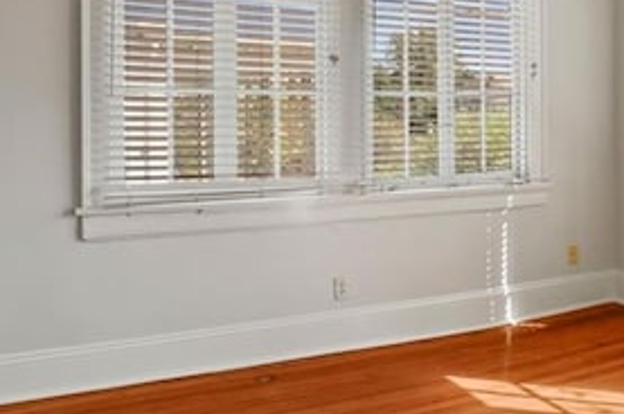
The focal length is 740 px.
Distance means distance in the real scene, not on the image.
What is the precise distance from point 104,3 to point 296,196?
122cm

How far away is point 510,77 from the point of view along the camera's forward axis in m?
4.03

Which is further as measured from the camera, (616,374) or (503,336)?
(503,336)

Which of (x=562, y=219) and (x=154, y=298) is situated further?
(x=562, y=219)

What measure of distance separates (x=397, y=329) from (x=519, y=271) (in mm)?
806

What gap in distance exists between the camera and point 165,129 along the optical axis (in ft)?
11.3

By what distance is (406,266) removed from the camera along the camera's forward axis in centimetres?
392

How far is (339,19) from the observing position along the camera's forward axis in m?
3.63

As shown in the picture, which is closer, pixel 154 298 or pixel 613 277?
pixel 154 298

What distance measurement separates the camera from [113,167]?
3.40 m

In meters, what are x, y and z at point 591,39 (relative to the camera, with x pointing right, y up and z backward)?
(1.68, 1.01, -4.20)

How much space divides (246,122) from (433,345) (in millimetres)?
1476

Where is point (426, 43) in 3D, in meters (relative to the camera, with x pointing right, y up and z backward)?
(0.61, 0.86, -3.80)

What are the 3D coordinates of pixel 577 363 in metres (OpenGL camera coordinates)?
(1.26, -0.74, -3.45)

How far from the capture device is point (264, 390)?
3369 mm

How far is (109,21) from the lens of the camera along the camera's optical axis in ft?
10.9

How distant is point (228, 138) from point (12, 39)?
0.97 m

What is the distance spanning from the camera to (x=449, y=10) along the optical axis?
383 centimetres

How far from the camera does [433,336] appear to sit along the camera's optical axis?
13.0ft

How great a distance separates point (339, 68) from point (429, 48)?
0.52m

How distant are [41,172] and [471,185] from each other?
2100 millimetres
